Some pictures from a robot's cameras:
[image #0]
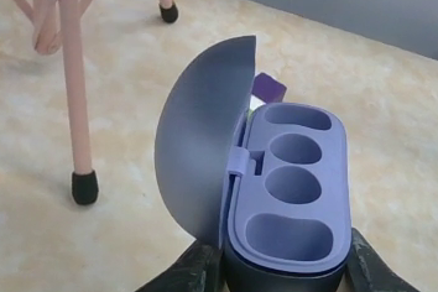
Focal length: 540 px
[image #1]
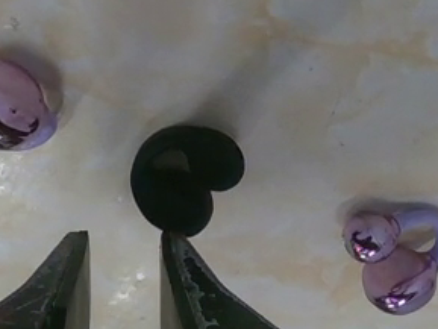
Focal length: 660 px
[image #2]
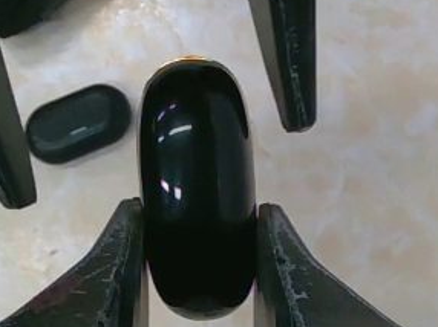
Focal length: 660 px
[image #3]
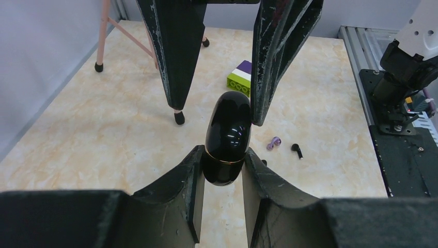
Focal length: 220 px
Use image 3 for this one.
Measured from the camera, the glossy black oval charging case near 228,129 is 0.110 m away.
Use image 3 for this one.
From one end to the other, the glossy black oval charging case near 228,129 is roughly 0.054 m.
